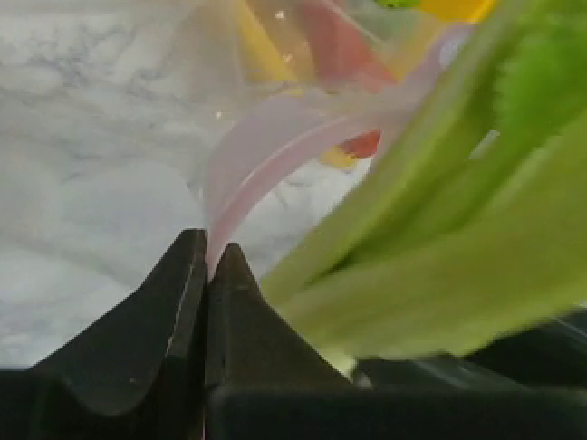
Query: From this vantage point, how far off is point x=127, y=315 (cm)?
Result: 9.8 cm
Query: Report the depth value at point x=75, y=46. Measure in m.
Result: 0.344 m
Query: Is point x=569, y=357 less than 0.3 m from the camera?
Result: yes
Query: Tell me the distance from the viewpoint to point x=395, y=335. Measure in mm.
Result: 144 mm
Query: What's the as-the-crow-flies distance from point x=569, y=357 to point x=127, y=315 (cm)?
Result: 12.1 cm
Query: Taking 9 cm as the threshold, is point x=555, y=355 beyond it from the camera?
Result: yes
